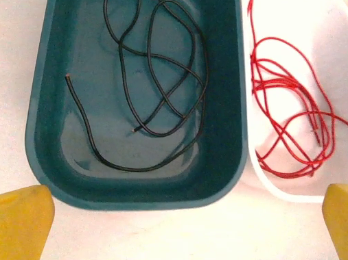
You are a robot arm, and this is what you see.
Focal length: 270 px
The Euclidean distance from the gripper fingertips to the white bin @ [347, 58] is 31.2 centimeters.
